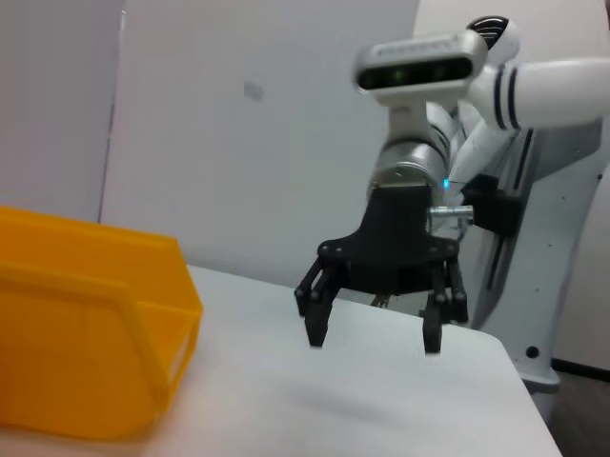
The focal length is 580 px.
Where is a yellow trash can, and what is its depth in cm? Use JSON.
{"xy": [100, 305], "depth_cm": 37.0}
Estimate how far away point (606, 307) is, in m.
2.555
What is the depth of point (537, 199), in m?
1.813
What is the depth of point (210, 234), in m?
0.878
